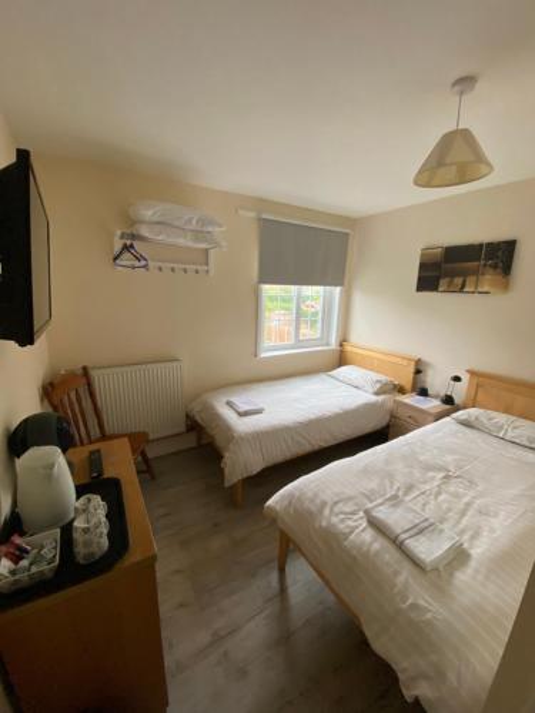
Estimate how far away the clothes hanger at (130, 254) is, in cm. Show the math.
Edge pixels: (112, 259), (148, 259)
True size ≈ 27.1 cm
Size in the image = 148 - 112 = 36 px
Focal length ≈ 300 px
Depth = focal length · true size / size in the image = 300 · 27.1 / 36 = 225.8 cm
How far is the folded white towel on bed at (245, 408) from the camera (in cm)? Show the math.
Edge pixels: (229, 407), (264, 407)
True size ≈ 29.0 cm
Size in the image = 264 - 229 = 35 px
Depth = focal length · true size / size in the image = 300 · 29.0 / 35 = 248.6 cm
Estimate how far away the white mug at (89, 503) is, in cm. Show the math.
Edge pixels: (75, 506), (107, 506)
True size ≈ 11.0 cm
Size in the image = 107 - 75 = 32 px
Depth = focal length · true size / size in the image = 300 · 11.0 / 32 = 103.1 cm
